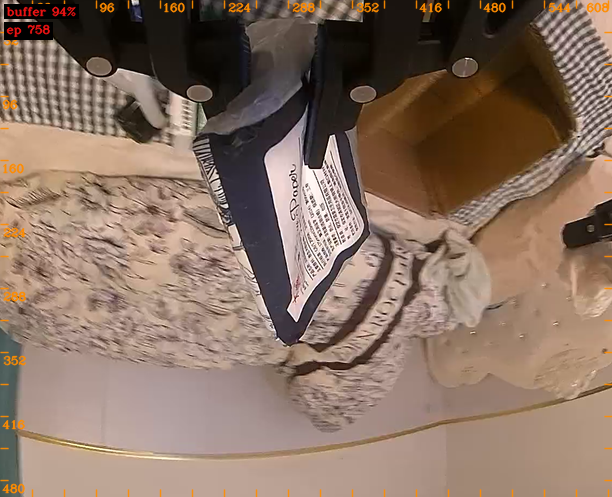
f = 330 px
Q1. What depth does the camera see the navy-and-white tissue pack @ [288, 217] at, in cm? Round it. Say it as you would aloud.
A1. Ten centimetres

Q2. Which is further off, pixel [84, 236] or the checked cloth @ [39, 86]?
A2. Pixel [84, 236]

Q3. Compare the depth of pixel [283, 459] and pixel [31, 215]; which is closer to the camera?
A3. Pixel [31, 215]

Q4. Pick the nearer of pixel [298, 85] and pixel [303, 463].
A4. Pixel [298, 85]

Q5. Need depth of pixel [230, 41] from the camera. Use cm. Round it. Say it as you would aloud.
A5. Six centimetres

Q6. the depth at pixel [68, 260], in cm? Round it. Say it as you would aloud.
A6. Fifty-one centimetres

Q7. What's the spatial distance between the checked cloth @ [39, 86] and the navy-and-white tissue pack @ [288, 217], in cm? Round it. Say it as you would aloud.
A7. Forty-eight centimetres

